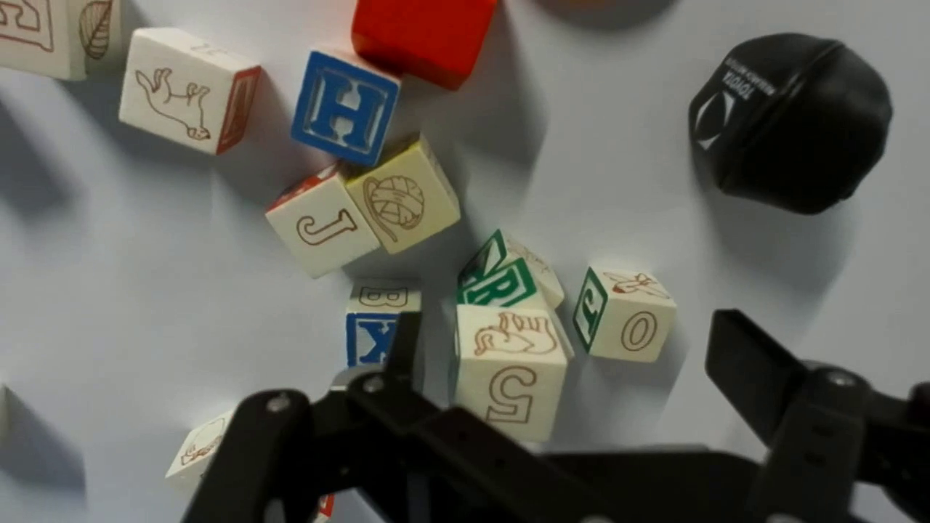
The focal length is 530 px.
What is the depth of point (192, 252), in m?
0.221
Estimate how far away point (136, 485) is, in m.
0.275
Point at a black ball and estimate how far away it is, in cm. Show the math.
Position in the image: (792, 123)
Opposite edges: (717, 67), (863, 179)
Span in pixels = √((863 − 717)² + (179 − 67)²) = 184 px
Physical span ≈ 6.1 cm
Depth = focal length × physical span ÷ span in pixels = 530 × 6.1 ÷ 184 = 17.6 cm
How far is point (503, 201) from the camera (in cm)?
21.8
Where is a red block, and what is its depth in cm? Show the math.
Position in the image: (425, 35)
Opposite edges: (352, 45), (483, 45)
Span in pixels = 483 − 352 = 131 px
Physical span ≈ 4.3 cm
Depth = focal length × physical span ÷ span in pixels = 530 × 4.3 ÷ 131 = 17.4 cm
